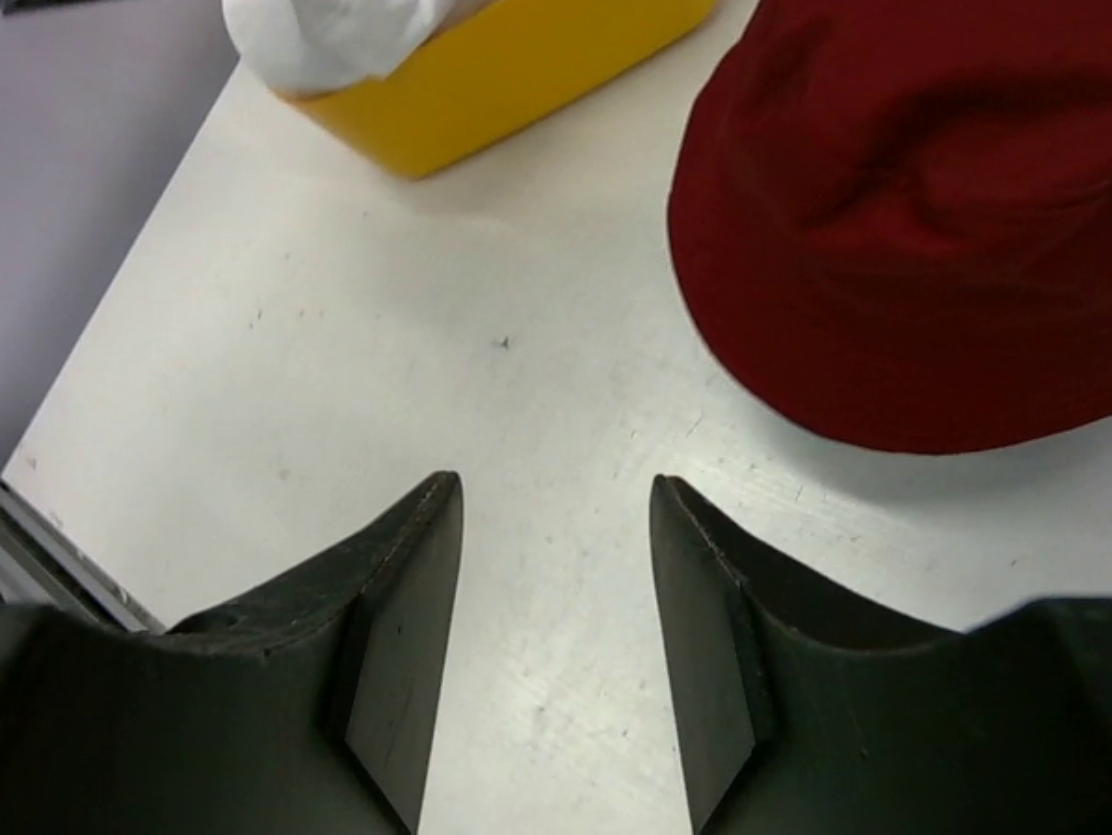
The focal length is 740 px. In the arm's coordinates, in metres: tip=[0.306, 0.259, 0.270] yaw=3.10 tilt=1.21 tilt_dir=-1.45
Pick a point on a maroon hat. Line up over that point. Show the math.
Maroon hat: at (913, 211)
Where the gripper would land: (743, 565)
Offset right in the image ≈ 0.083 m
Offset up in the image ≈ 0.081 m
Image right, in the arm's axes = (cos(yaw), sin(yaw)) = (cos(3.10), sin(3.10)) = (-0.999, 0.042)
Image up, in the arm's axes = (-sin(yaw), cos(yaw)) = (-0.042, -0.999)
Move = offset right × image right + offset up × image up = 0.083 × (-0.999, 0.042) + 0.081 × (-0.042, -0.999) = (-0.086, -0.077) m
New position = tip + move = (0.306, 0.259) + (-0.086, -0.077) = (0.220, 0.182) m
Length of the move = √((-0.086)² + (-0.077)²) = 0.115 m
Lined up already (within 0.02 m)? 0.115 ≥ 0.02, so no
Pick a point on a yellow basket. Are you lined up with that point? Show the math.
Yellow basket: at (590, 17)
Where the gripper would land: (743, 565)
Offset right in the image ≈ -0.057 m
Offset up in the image ≈ 0.317 m
Image right, in the arm's axes = (cos(yaw), sin(yaw)) = (cos(3.10), sin(3.10)) = (-0.999, 0.042)
Image up, in the arm's axes = (-sin(yaw), cos(yaw)) = (-0.042, -0.999)
Move = offset right × image right + offset up × image up = -0.057 × (-0.999, 0.042) + 0.317 × (-0.042, -0.999) = (0.044, -0.319) m
New position = tip + move = (0.306, 0.259) + (0.044, -0.319) = (0.350, -0.060) m
Length of the move = √(0.044² + (-0.319)²) = 0.322 m
Lined up (within 0.02 m)? 0.322 ≥ 0.02, so no
